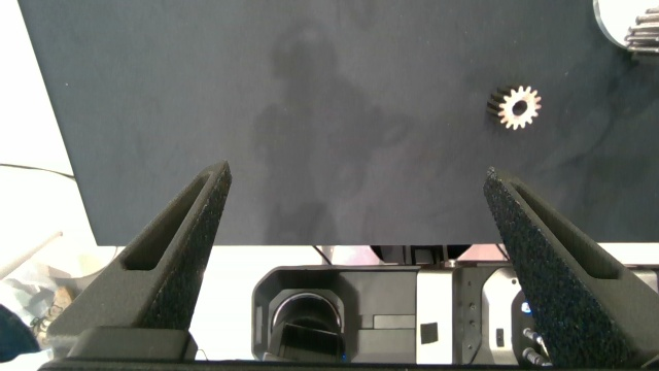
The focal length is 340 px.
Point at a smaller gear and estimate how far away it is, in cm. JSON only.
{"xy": [513, 106], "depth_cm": 33.9}
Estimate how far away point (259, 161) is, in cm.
36.1
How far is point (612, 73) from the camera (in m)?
0.342
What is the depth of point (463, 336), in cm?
50.7
